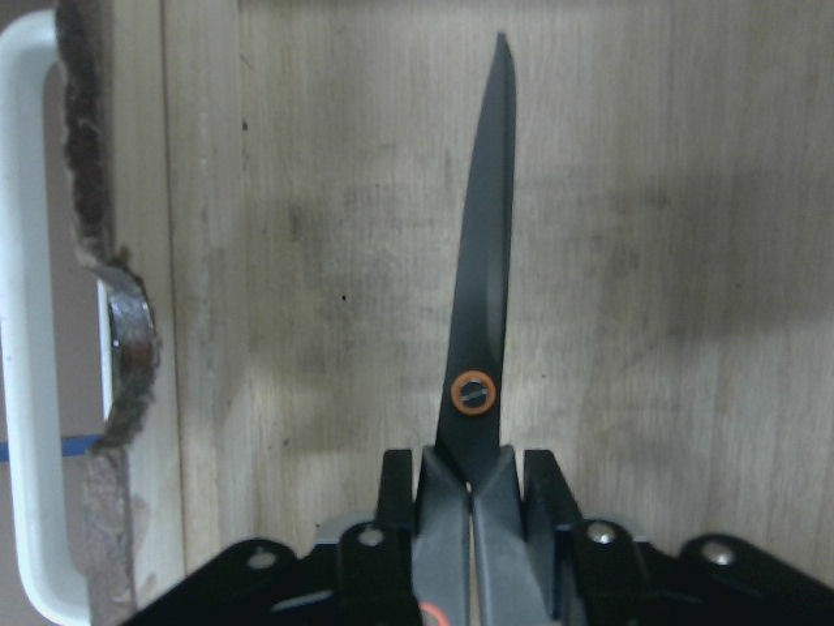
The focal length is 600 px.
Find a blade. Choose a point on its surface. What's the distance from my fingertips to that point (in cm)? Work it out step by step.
Where the fingertips would meet: at (467, 531), depth ≈ 16.0 cm
Blade: at (467, 440), depth ≈ 14.3 cm
Forward = object depth - fingertip depth = 14.3 - 16.0 = -1.7 cm
Right of the fingertips ≈ -0.1 cm
Down from the fingertips ≈ -2.8 cm
Straight-line distance = √(forward² + right² + down²) = √((-1.7)² + (-0.1)² + (-2.8)²) = 3.3 cm
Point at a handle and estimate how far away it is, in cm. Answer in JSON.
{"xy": [54, 583], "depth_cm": 16.4}
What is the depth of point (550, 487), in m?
0.137
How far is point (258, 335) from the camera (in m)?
0.190
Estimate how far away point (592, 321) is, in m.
0.193
